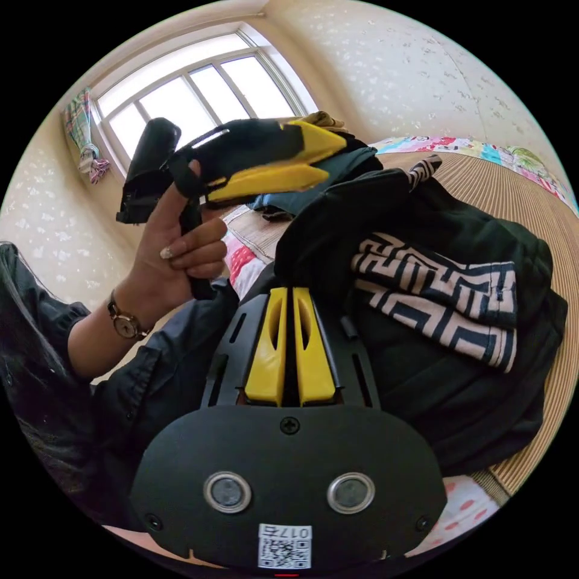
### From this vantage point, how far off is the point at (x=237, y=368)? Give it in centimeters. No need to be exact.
7 cm

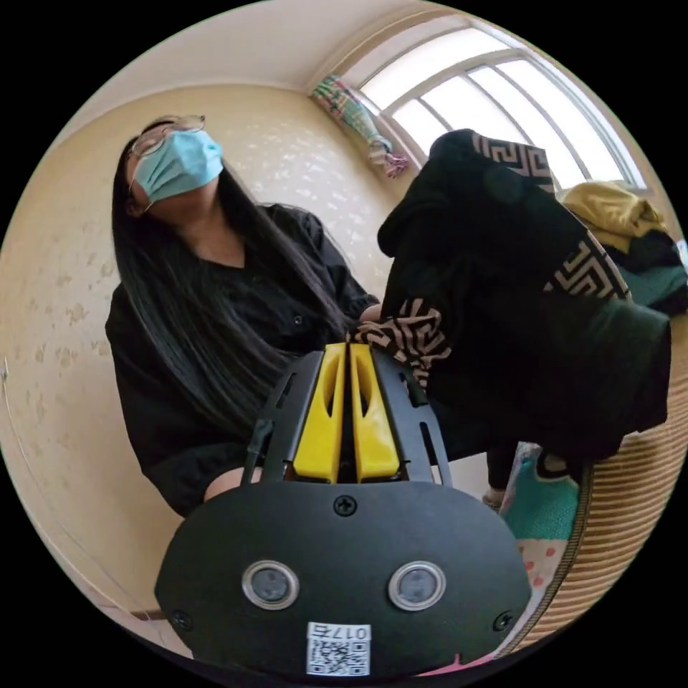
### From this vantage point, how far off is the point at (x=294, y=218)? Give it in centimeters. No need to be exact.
39 cm

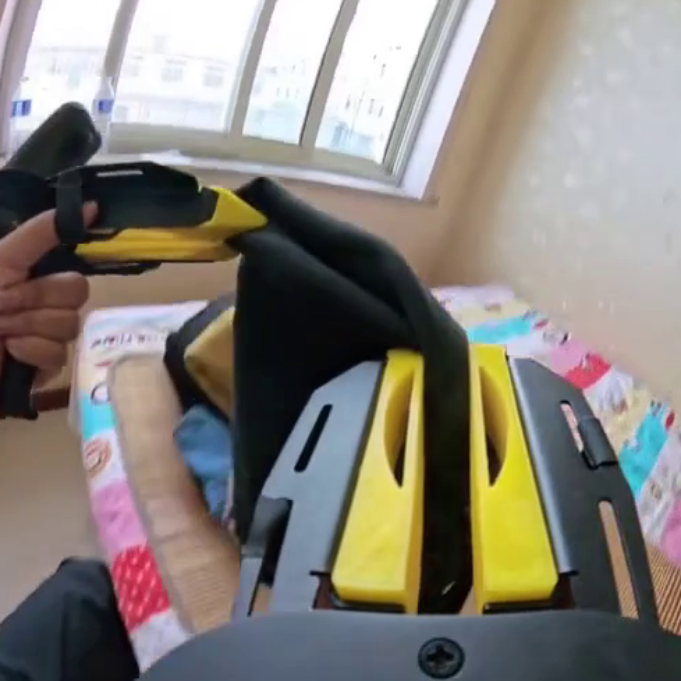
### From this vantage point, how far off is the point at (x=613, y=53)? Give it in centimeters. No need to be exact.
135 cm

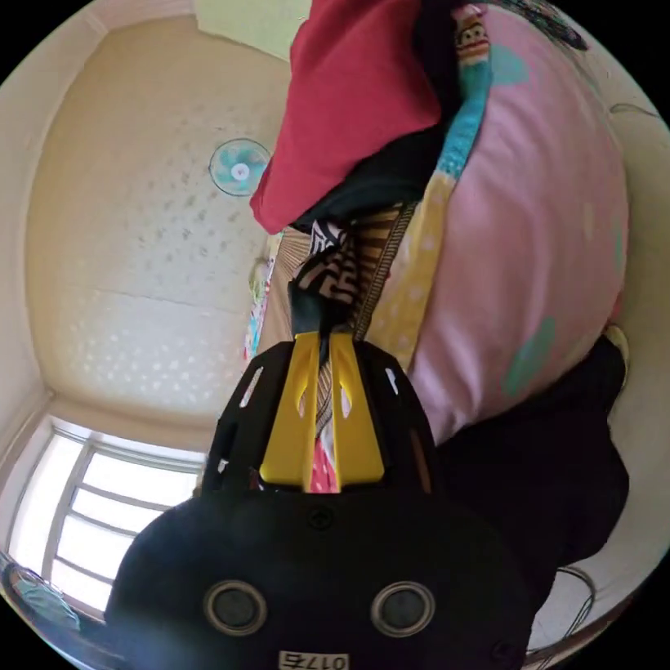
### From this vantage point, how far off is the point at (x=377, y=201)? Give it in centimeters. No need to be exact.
19 cm

